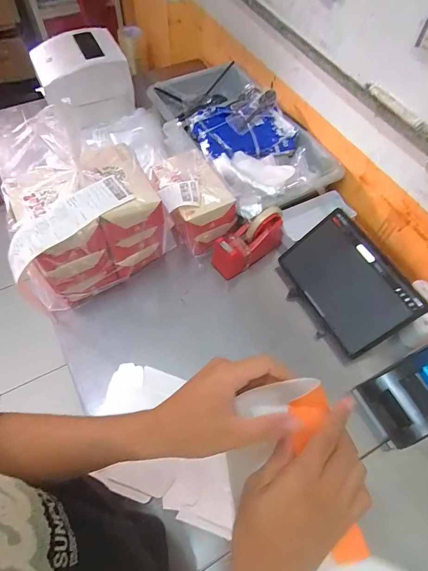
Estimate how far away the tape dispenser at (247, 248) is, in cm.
72.4
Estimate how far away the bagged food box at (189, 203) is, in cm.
73.2
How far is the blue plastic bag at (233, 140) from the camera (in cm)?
81.9
